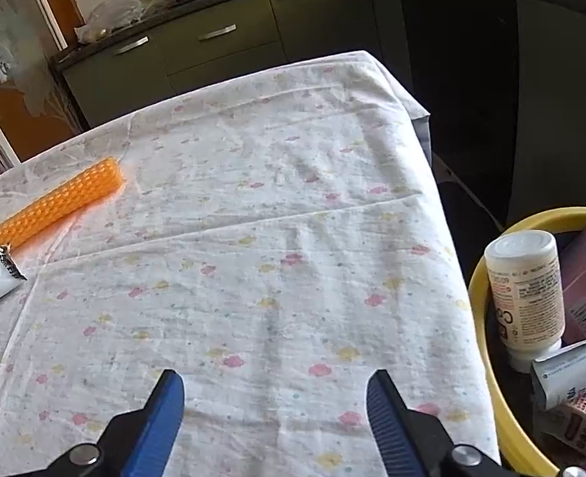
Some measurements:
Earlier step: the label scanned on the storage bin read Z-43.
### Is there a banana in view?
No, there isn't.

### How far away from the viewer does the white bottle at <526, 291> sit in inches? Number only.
7.6

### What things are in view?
A table with a patterned cloth, an orange textured cylinder, a white bottle and boxes in a yellow-rimmed container, drawers, and gripper fingers.

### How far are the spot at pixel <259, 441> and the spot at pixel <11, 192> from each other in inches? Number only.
19.4

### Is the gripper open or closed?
It's open.

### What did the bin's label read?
Z-43

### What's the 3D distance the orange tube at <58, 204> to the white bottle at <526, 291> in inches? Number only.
14.3

